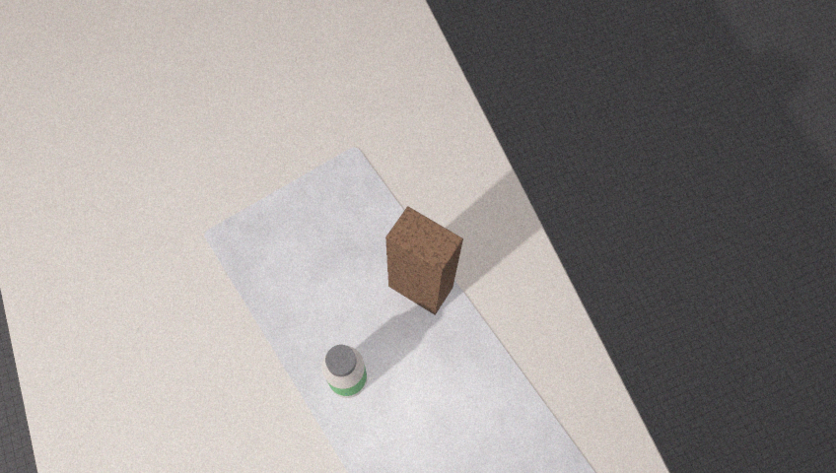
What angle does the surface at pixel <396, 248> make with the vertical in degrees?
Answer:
1
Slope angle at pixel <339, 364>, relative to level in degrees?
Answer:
0
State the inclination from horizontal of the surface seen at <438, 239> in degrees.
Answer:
0
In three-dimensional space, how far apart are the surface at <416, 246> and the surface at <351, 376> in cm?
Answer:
15.0
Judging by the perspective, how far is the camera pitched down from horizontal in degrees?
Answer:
68
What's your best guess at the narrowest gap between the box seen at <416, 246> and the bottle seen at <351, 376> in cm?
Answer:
9.4
